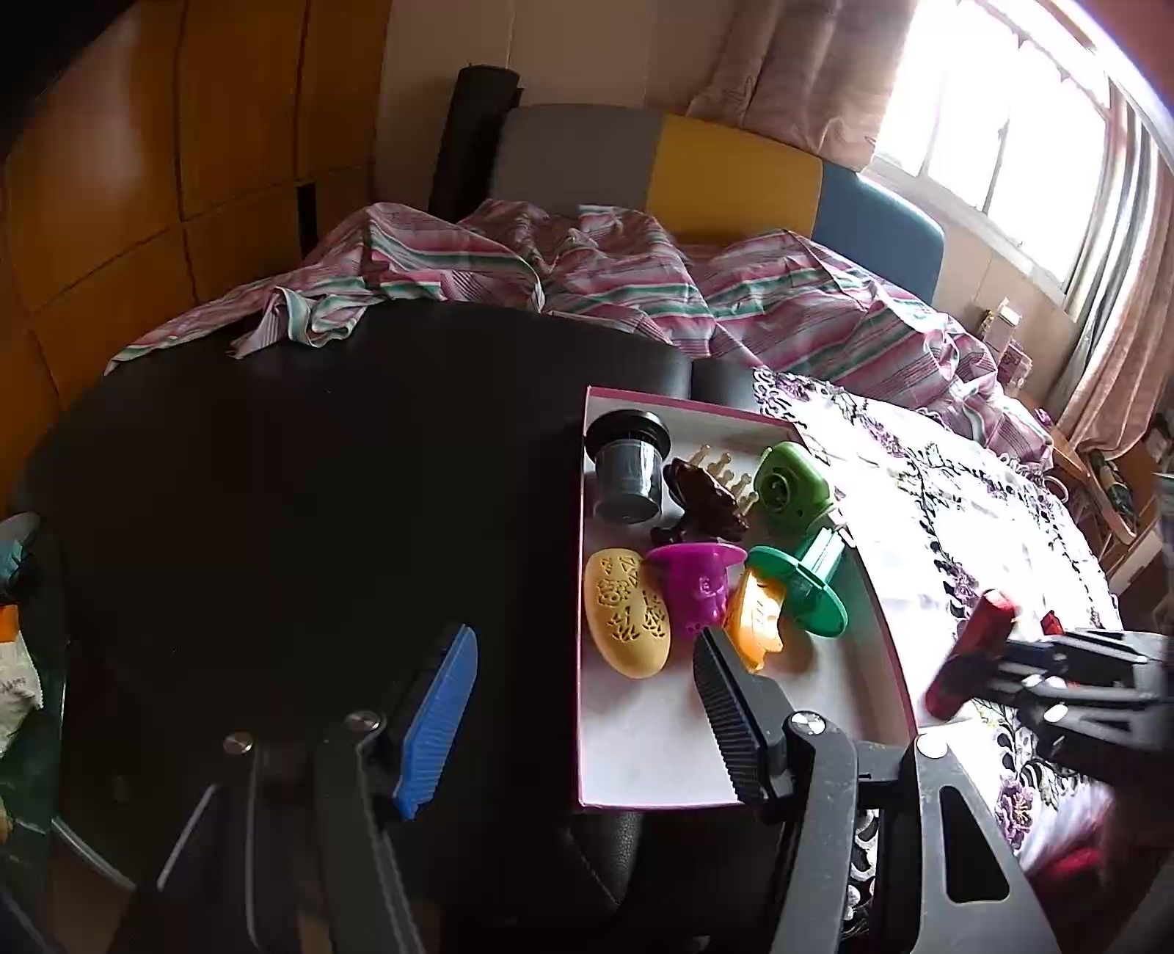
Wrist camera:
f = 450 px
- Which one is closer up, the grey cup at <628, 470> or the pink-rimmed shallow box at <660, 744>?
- The pink-rimmed shallow box
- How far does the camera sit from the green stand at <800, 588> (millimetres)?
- ~239 millimetres
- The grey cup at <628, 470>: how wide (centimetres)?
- ~4 centimetres
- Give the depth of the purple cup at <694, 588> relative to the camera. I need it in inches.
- ~9 inches
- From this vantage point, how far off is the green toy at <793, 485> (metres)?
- ~0.29 metres
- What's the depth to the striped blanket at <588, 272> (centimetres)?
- ~65 centimetres
